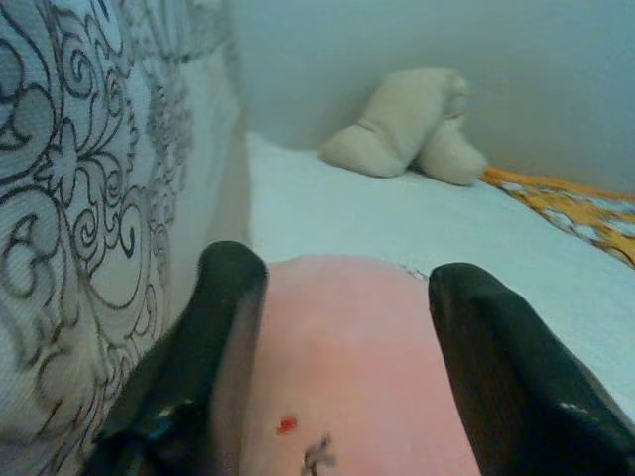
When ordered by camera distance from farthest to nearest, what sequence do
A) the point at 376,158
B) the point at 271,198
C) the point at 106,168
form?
the point at 376,158 → the point at 271,198 → the point at 106,168

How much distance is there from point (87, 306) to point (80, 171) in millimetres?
42

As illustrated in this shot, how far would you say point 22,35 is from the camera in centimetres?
9.7

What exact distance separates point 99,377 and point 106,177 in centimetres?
7.0

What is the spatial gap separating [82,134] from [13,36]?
0.037 m

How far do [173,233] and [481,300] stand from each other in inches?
8.15

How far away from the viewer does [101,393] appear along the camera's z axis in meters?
0.126

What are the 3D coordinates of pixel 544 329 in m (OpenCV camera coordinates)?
(0.039, 0.016, 0.070)

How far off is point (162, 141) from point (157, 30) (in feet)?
0.233

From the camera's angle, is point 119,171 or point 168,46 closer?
point 119,171

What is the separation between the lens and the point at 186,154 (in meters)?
0.307

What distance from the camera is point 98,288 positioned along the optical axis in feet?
0.433

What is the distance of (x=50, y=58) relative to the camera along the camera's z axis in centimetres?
10.9

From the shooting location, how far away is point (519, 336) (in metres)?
0.068

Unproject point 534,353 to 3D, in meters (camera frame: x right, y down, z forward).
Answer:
(0.034, 0.018, 0.065)

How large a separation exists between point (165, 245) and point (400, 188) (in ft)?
2.816

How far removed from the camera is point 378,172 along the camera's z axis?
1.063 metres

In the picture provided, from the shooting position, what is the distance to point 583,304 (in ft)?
2.150

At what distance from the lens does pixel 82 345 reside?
116mm

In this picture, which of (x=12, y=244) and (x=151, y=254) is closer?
(x=12, y=244)

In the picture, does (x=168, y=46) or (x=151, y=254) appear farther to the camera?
(x=168, y=46)

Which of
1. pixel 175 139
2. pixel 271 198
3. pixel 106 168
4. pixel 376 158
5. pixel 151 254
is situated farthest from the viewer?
pixel 376 158

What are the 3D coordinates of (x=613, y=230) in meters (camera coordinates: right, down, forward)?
(0.753, -0.022, 1.042)
